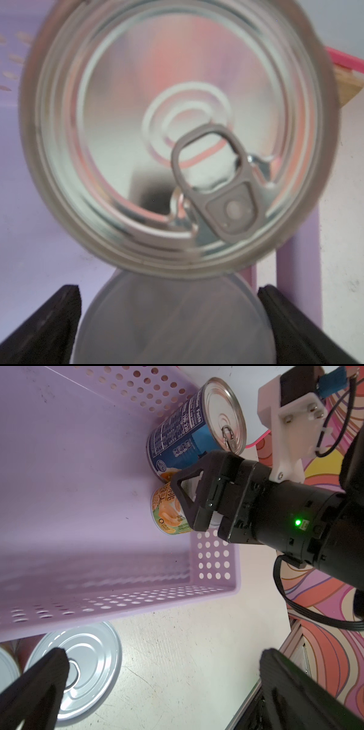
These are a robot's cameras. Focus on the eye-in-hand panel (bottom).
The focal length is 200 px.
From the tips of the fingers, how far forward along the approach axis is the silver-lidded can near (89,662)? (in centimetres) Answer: 4.5 centimetres.
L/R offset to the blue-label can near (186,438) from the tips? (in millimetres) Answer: Right 28 millimetres.
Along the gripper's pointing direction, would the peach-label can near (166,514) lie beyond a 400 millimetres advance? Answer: No.
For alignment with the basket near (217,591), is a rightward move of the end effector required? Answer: Yes.
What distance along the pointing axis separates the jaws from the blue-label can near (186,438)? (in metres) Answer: 0.214 metres.
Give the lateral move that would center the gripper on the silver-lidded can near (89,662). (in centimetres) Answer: Left 6.0 centimetres.
